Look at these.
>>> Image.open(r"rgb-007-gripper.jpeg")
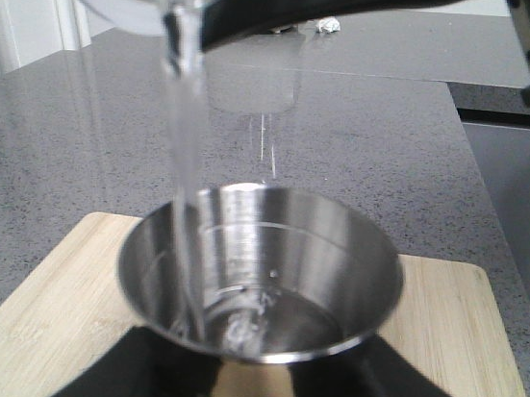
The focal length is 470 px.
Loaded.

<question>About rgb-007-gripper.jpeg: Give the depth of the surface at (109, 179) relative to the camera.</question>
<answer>43.2 cm.</answer>
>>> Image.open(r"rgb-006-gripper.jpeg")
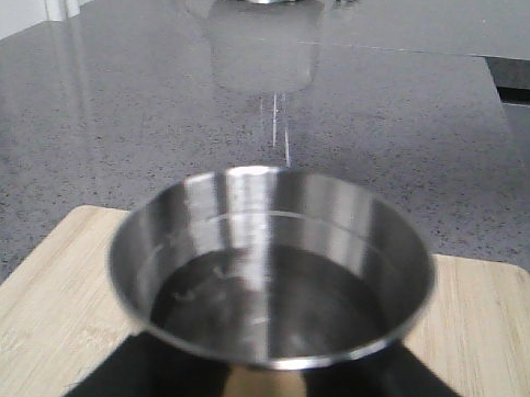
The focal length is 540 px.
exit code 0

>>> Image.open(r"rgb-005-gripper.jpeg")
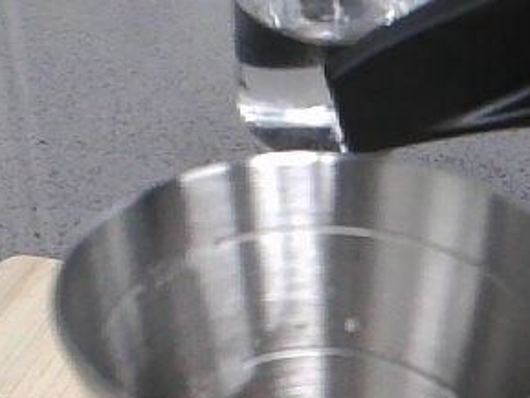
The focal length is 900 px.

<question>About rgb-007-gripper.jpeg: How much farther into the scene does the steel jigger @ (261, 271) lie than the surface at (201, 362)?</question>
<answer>7.4 cm.</answer>
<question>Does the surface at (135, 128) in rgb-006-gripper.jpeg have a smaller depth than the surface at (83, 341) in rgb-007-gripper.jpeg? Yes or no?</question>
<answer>No.</answer>
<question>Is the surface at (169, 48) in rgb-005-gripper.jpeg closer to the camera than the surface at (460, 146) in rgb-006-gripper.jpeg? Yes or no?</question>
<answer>No.</answer>
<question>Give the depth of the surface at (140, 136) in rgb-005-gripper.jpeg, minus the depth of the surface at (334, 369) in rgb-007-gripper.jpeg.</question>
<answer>41.5 cm.</answer>
